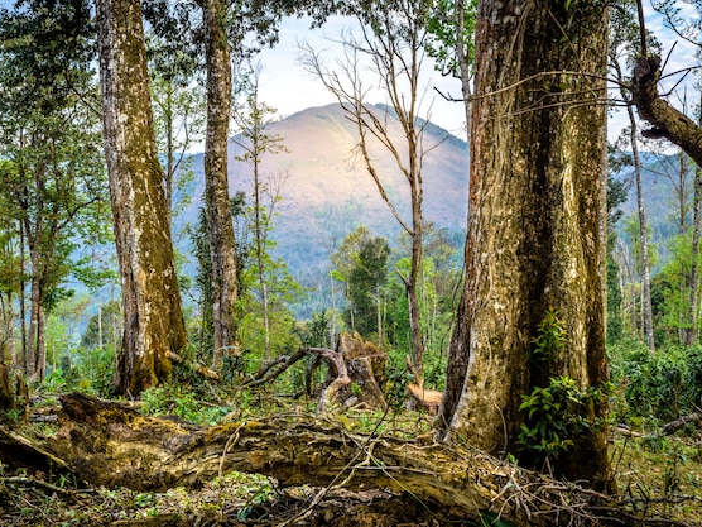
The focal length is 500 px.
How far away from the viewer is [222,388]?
18.5 feet

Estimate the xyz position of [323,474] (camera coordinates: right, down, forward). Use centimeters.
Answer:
(-12, 93, 222)

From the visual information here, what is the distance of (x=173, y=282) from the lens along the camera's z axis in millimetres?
6105

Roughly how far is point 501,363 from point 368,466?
135 cm

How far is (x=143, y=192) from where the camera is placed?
19.3ft

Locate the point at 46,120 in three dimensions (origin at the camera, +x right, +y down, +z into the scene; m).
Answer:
(-8.79, -4.11, 14.35)

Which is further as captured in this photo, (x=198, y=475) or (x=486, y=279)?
(x=486, y=279)

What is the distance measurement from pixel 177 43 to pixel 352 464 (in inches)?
475

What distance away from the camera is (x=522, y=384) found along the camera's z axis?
312cm

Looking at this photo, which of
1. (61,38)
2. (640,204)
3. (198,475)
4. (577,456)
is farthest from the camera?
(640,204)

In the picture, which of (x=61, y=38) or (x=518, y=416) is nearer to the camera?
(x=518, y=416)

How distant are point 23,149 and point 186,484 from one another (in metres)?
16.7

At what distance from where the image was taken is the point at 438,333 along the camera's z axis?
120 ft

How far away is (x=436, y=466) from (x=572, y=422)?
1160 millimetres

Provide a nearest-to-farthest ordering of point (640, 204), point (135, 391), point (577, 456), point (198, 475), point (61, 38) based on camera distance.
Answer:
point (198, 475) < point (577, 456) < point (135, 391) < point (61, 38) < point (640, 204)

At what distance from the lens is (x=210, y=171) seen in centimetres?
928

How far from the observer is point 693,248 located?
22187 millimetres

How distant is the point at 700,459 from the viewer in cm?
668

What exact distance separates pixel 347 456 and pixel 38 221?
18.3 meters

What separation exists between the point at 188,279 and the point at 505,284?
18.7 metres

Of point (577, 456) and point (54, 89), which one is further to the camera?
point (54, 89)

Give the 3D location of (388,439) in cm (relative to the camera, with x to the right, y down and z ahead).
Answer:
(17, 80, 231)

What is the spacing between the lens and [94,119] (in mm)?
17194
